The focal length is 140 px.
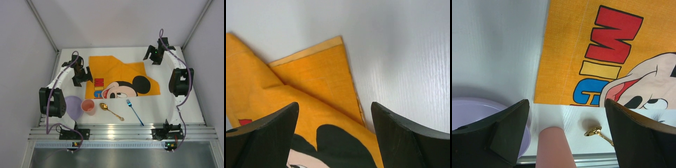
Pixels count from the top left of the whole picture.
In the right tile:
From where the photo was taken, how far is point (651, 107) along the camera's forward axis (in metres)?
0.324

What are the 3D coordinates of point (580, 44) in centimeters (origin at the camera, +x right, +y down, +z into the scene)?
(2.2, -6.0, 20.4)

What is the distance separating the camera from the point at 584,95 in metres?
0.262

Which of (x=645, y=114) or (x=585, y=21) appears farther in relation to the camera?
(x=645, y=114)

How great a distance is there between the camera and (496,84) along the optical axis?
218 millimetres

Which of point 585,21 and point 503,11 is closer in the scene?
point 503,11

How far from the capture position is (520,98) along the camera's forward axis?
24.2 centimetres

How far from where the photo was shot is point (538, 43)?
0.634 feet

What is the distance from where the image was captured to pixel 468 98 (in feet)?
0.692

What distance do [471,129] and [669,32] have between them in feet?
0.927

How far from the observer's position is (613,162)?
46.6 centimetres

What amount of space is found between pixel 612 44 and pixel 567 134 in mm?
226

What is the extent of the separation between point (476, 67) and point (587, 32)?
0.550 ft

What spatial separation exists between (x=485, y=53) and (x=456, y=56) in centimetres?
3.7

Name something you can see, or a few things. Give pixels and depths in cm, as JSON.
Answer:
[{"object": "cup", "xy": [553, 147], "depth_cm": 25.2}, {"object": "plate", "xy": [472, 112], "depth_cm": 23.9}]

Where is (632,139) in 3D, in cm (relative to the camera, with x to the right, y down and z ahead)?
(4.3, 3.5, 8.7)

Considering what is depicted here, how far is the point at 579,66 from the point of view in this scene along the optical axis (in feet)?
0.739

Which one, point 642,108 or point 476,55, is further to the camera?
point 642,108
